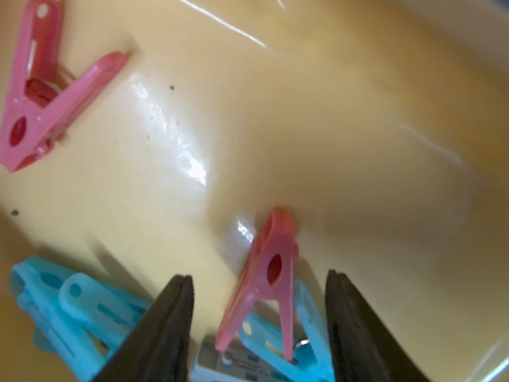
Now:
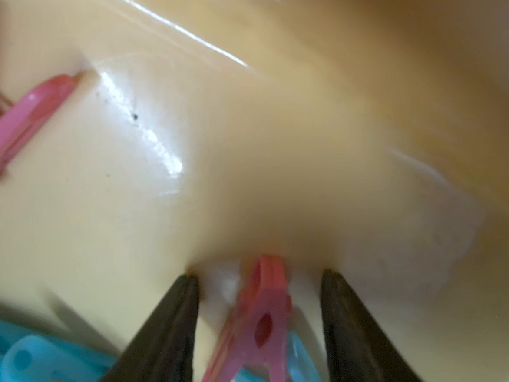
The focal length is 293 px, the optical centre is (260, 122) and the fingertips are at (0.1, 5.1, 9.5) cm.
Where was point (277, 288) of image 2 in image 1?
[286, 234]
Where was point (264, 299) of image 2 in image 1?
[275, 242]
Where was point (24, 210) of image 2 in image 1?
[78, 167]
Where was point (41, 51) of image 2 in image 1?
[99, 35]
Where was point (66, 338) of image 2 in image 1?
[107, 281]
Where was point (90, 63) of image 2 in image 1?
[137, 43]
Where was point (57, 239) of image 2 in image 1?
[103, 193]
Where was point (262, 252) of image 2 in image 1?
[275, 203]
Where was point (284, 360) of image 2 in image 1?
[292, 296]
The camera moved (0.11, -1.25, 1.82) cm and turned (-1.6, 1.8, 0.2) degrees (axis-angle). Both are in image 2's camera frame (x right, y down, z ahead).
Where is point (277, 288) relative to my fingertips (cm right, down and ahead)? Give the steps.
In image 1: (286, 234)
Lens distortion: small
With the camera's turn undone = (286, 234) rotated by (1.6, -1.8, -0.2) degrees = (277, 224)
Disparity in y = 224 - 288 = -64 px
Pixels from centre = 224 - 122 = 102 px
Depth = (focal length * move down - pixels from centre * move ahead) / disparity = (293 * (-1.25) - 102 * 1.82) / (-64) = (-366.25 - 185.64) / (-64) = -551.89 / (-64) = 8.6 cm
Right of the camera: about 0.5 cm
Down from the camera: about 4.5 cm
Offset = (right, down, depth) - fingertips = (0.5, 4.5, 8.6) - (0.1, 5.1, 9.5) = (0.4, -0.6, -0.9) cm
Between the fingers? yes
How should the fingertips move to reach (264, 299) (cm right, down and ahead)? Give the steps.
In image 1: (275, 242)
Lens distortion: small
With the camera's turn undone = (275, 242) rotated by (1.6, -1.8, -0.2) degrees = (266, 232)
Disparity in y = 232 - 299 = -67 px
Pixels from centre = 232 - 122 = 110 px
Depth = (focal length * move down - pixels from centre * move ahead) / disparity = (293 * (-1.25) - 110 * 1.82) / (-67) = (-366.25 - 200.2) / (-67) = -566.45 / (-67) = 8.5 cm
Right of the camera: about 0.1 cm
Down from the camera: about 4.7 cm
Offset = (right, down, depth) - fingertips = (0.1, 4.7, 8.5) - (0.1, 5.1, 9.5) = (0.0, -0.4, -1.0) cm
Between the fingers? yes
